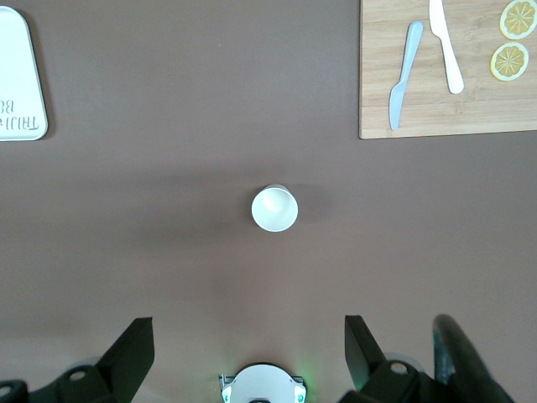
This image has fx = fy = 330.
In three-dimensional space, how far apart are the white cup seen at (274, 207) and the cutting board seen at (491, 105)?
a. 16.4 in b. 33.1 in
a
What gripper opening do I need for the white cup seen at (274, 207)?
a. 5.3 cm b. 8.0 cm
b
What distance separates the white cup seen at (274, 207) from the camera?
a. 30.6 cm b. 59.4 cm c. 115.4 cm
b
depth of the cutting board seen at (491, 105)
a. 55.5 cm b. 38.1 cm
a
